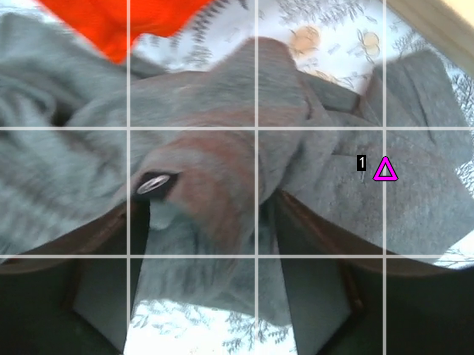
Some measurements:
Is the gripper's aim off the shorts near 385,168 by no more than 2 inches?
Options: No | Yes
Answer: No
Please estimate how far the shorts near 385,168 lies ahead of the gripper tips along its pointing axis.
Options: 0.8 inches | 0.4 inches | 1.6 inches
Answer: 1.6 inches
